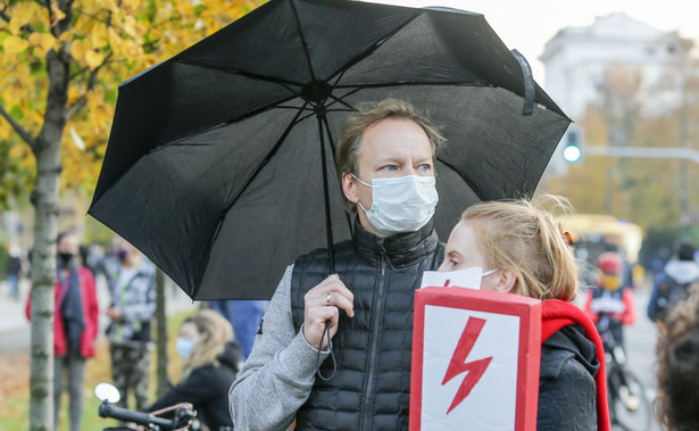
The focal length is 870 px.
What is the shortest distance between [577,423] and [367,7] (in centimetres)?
132

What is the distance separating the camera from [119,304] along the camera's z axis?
8.93 m

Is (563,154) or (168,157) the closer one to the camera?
(168,157)

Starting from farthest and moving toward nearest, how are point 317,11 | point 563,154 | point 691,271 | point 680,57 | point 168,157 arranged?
point 680,57, point 691,271, point 563,154, point 168,157, point 317,11

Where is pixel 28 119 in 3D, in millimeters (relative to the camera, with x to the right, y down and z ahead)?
(-2186, -651, 5926)

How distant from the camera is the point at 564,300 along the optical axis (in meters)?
2.21

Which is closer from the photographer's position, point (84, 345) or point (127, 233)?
point (127, 233)

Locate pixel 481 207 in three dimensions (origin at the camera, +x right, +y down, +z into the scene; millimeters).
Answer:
(356, -21, 2348)

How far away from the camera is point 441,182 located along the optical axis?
10.9 ft

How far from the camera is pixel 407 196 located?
266cm

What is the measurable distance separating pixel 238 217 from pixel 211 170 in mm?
234

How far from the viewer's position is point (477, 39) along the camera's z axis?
264cm

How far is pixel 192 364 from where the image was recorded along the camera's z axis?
534cm

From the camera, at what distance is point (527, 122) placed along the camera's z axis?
317 cm

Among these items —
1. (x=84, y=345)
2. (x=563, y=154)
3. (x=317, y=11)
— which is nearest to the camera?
(x=317, y=11)

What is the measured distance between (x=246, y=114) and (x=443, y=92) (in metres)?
0.72

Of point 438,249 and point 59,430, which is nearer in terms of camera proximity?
point 438,249

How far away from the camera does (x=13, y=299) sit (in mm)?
29750

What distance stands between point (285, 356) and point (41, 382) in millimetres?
2855

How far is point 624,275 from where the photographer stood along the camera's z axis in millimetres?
11797

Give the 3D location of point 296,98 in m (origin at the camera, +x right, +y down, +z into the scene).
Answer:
(-0.19, -0.43, 3.16)

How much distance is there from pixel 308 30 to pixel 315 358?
99 centimetres

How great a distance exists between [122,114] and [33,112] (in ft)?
8.08
